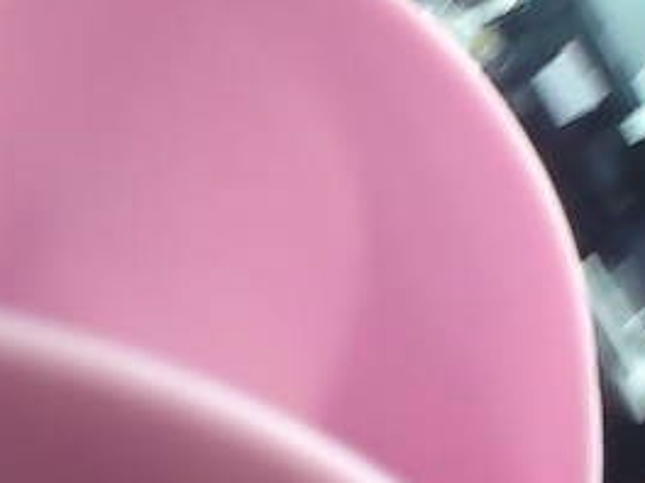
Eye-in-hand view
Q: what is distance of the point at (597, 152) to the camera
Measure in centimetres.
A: Around 329.5 cm
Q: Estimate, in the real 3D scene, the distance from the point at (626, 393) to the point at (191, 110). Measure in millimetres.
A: Around 3268 mm
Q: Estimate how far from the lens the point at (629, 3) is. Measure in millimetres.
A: Around 4221 mm
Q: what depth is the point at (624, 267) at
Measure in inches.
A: Around 133.5 in
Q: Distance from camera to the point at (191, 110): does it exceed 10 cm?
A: Yes
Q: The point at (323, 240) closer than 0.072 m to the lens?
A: No
